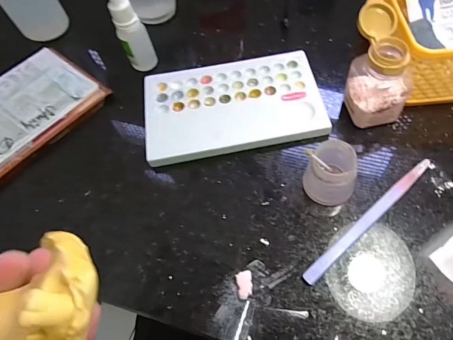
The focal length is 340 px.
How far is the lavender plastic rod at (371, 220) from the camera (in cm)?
25.2
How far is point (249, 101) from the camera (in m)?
0.296
